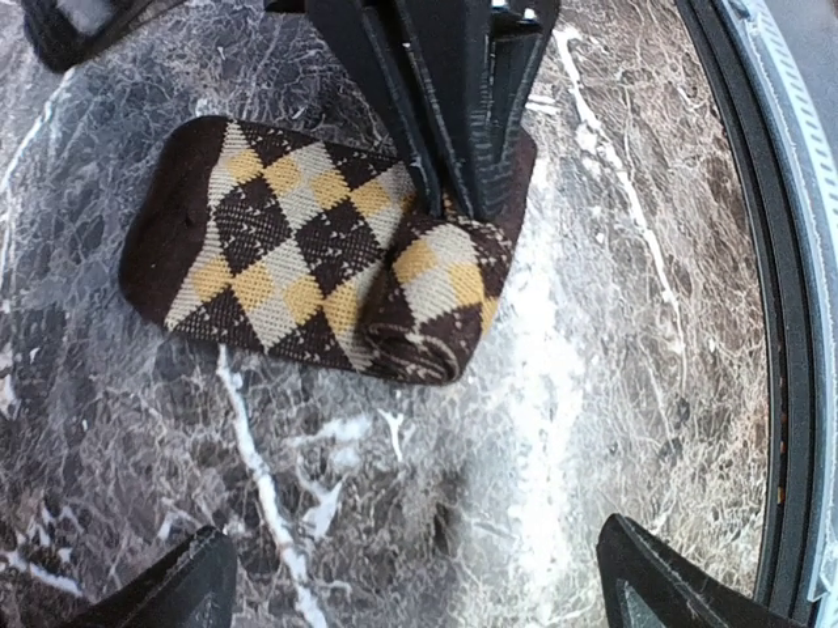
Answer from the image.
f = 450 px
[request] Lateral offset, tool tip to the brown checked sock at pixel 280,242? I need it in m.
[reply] left: 0.04
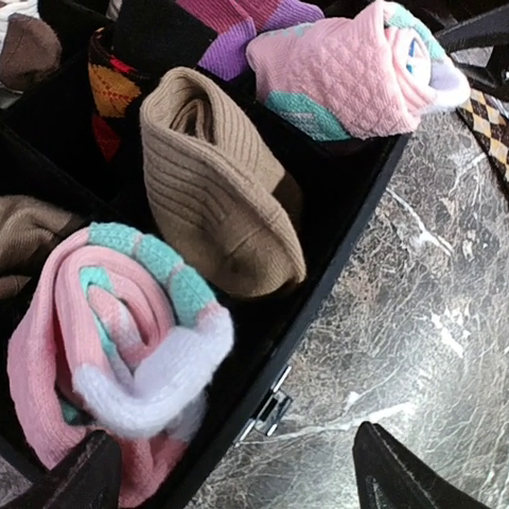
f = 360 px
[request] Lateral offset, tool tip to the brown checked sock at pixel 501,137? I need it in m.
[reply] right: 0.26
